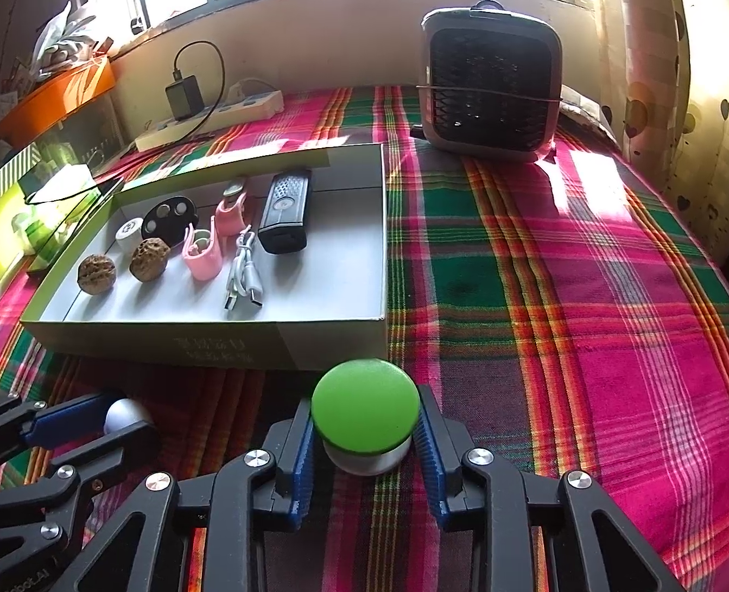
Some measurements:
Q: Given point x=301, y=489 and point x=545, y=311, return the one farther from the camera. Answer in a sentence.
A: Of point x=301, y=489 and point x=545, y=311, the camera is farther from point x=545, y=311.
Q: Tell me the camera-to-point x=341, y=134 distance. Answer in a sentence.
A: The z-distance from the camera to point x=341, y=134 is 12.5 inches.
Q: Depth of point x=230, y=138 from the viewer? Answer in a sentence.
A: The camera sees point x=230, y=138 at a depth of 14.2 inches.
